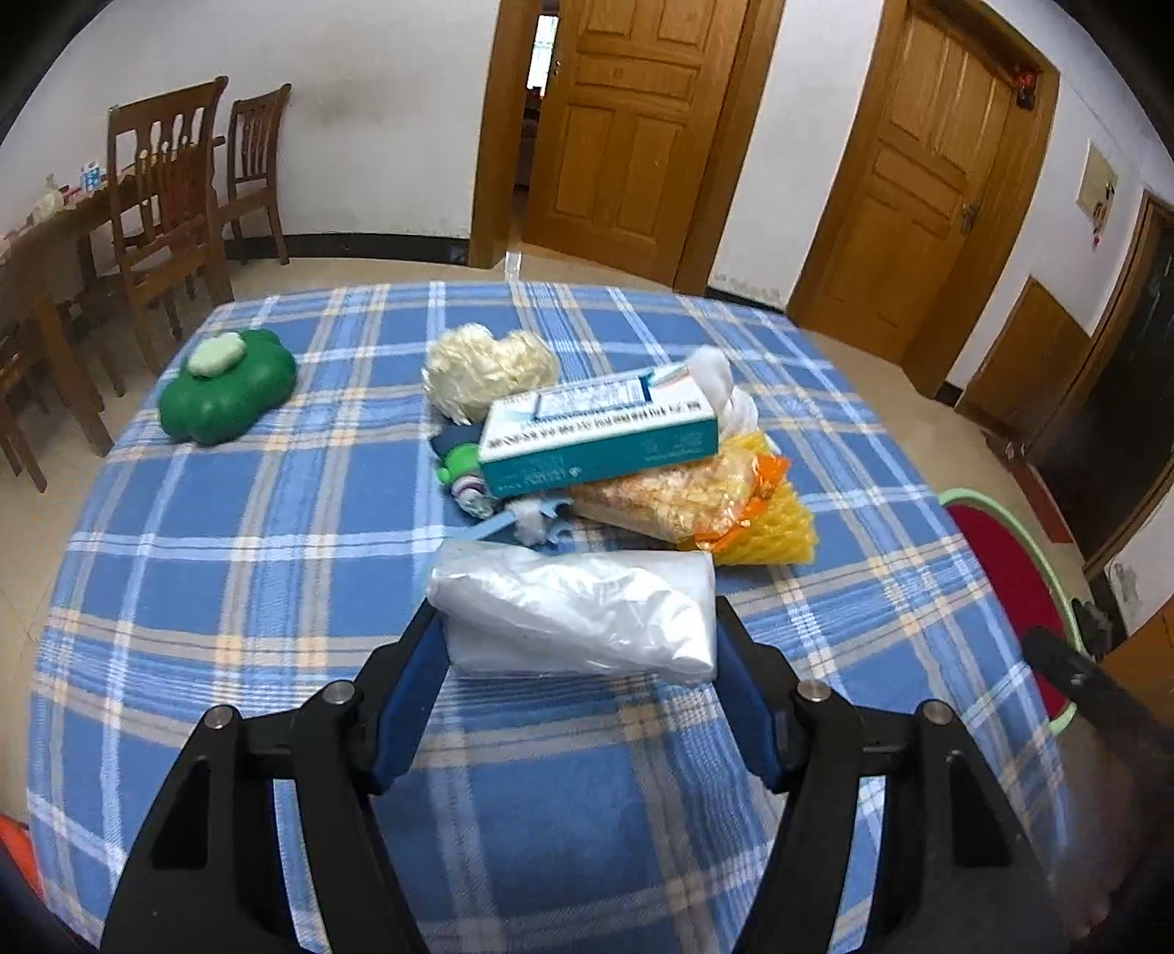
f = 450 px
Which side of the photo is the green clover-shaped box at <210, 405> on, left or right? Answer: left
To get rid of the part of the green clover-shaped box at <210, 405> with a single half-width crop, which side should I cut away, left or right? Answer: left
